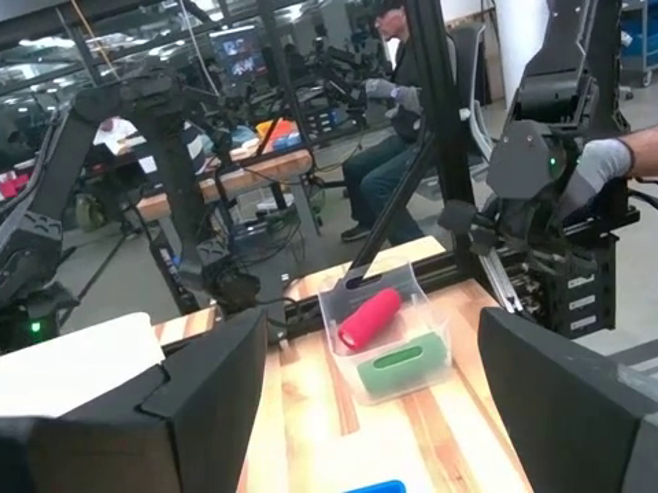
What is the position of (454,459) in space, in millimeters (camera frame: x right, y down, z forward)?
(121, 207, 423)

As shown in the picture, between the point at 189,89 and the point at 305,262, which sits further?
the point at 305,262

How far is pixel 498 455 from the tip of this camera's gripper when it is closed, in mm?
383

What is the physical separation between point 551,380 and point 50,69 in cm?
476.9

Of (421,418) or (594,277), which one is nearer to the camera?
(421,418)

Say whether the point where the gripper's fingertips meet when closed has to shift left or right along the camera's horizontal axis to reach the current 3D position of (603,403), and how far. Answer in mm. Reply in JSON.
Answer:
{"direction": "right", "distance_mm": 28}

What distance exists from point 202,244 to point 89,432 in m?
0.593

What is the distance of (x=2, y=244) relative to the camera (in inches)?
17.89

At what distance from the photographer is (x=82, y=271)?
3.676 m

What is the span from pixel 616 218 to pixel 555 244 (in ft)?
1.208

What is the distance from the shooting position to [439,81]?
59.2cm

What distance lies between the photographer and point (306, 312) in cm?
72.5

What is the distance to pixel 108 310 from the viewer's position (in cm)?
292.2

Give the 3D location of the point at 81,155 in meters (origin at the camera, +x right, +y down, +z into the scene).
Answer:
(-0.282, -0.104, 0.510)

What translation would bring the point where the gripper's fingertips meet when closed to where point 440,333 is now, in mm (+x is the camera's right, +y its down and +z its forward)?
(114, 78, 390)

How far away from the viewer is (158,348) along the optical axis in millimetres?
402

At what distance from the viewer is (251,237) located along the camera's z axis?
9.894 ft

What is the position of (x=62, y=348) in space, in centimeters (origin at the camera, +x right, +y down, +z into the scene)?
(-25.1, 9.6, 41.9)

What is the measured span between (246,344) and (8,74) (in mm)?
4843

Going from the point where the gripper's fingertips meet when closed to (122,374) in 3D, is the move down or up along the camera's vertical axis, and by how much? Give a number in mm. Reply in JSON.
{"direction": "down", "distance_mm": 93}

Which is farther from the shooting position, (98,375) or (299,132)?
(299,132)

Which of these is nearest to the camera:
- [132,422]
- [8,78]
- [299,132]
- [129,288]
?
[132,422]

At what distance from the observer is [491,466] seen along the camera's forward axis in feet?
1.330

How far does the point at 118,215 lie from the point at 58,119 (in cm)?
384.6

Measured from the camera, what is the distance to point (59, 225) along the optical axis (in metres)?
0.494

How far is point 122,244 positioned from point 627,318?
383.4cm

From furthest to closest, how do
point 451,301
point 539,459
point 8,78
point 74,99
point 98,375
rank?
point 8,78
point 451,301
point 74,99
point 98,375
point 539,459
